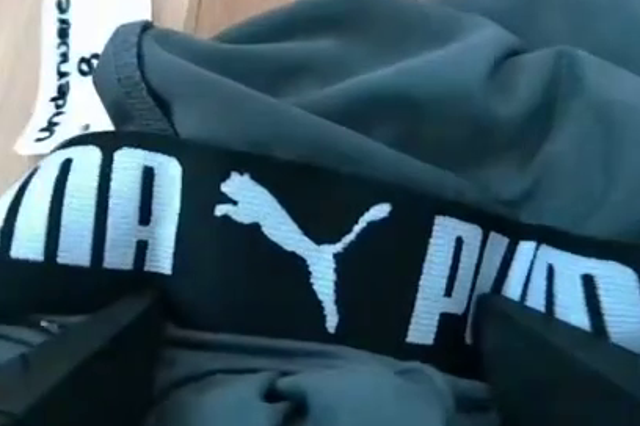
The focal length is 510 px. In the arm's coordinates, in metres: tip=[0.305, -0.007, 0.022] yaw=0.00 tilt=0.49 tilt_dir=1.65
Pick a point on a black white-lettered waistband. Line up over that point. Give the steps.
Black white-lettered waistband: pixel (317, 240)
Going straight down, the gripper lands at: (320, 324)
Gap right in the image ≈ -0.001 m
Gap up in the image ≈ 0.017 m
Image right, in the arm's axes = (cos(yaw), sin(yaw)) = (cos(0.00), sin(0.00)) = (1.000, 0.000)
Image up, in the arm's axes = (-sin(yaw), cos(yaw)) = (0.000, 1.000)
Move = gap right * image right + gap up * image up = -0.001 * (1.000, 0.000) + 0.017 * (0.000, 1.000) = (-0.001, 0.017) m
Goal = tip + move = (0.305, -0.007) + (-0.001, 0.017) = (0.304, 0.010) m
Distance to move = sqrt((-0.001)^2 + 0.017^2) = 0.017 m
Already lined up (within 0.02 m)? 0.017 < 0.02, so yes
